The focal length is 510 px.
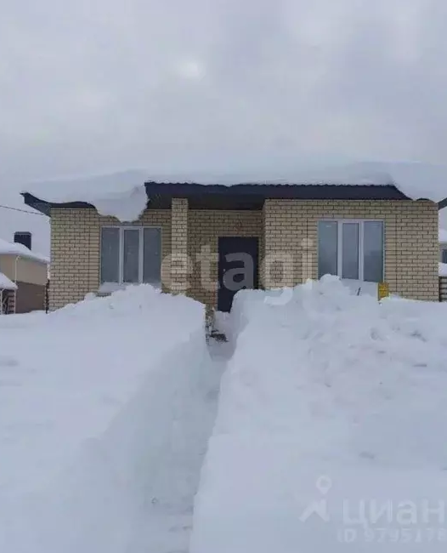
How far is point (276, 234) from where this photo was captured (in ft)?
33.9

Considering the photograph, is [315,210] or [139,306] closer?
[139,306]

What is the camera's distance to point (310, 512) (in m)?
2.30

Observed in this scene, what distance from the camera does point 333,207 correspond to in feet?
33.9

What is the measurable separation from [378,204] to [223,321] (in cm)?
417

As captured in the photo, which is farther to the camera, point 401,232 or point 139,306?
point 401,232

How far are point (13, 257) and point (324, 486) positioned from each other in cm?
3311

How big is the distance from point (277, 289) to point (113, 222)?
4.14 m

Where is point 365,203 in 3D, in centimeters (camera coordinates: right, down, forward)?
(289, -148, 1035)

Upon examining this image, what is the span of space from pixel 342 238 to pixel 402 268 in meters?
1.34

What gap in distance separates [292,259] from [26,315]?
514cm

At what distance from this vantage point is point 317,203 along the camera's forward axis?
10.4 meters

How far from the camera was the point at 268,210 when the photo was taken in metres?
10.3

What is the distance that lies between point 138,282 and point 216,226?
2.22 m

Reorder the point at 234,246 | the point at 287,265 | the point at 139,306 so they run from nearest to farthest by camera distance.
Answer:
the point at 139,306
the point at 287,265
the point at 234,246

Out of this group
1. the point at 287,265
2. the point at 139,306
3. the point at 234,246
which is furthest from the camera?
the point at 234,246

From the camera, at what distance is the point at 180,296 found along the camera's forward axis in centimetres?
1020

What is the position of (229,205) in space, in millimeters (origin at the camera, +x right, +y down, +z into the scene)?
(143, -1593, 11510)

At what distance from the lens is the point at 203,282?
12.1 meters

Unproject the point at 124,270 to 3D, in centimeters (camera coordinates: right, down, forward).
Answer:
(-221, -12, 1153)

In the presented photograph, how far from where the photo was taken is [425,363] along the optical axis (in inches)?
165

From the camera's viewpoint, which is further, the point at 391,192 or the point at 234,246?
the point at 234,246

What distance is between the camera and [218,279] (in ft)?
40.5
